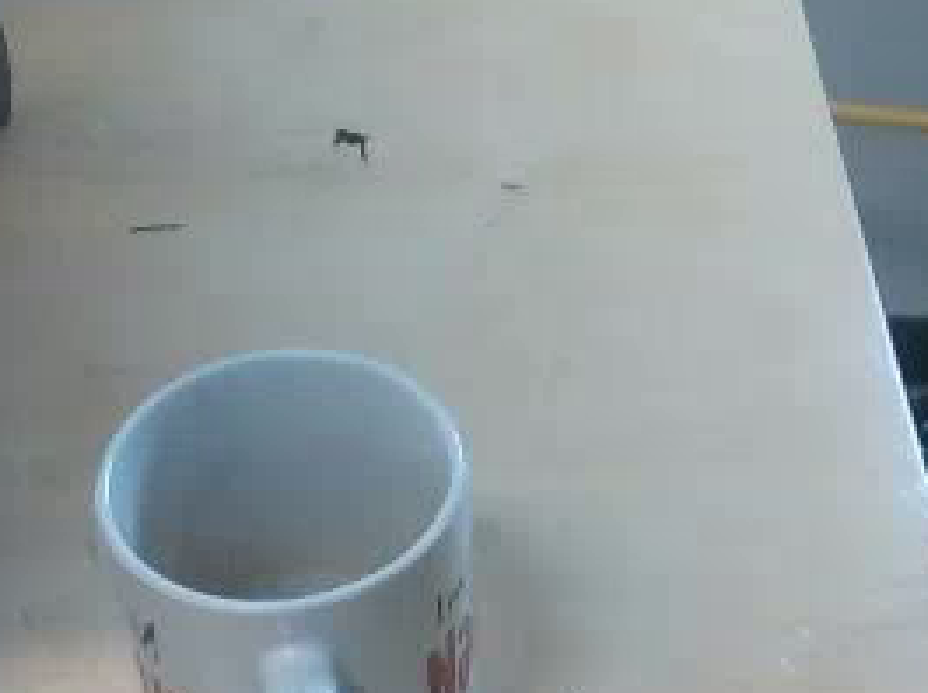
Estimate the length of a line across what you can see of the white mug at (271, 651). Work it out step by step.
Actual size ~ 7.5 cm
Edges: (138, 656), (471, 646)
Size in the image = sqrt((471 - 138)**2 + (656 - 646)**2) = 333 px
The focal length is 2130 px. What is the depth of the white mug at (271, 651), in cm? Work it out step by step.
Distance = focal length * actual size / size in the image = 2130 * 7.5 / 333 = 48.0 cm
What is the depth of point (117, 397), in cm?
62.9
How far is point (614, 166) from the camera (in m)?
0.69
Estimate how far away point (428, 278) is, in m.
0.66
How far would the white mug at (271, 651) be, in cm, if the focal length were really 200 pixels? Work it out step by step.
Distance = focal length * actual size / size in the image = 200 * 7.5 / 333 = 4.5 cm
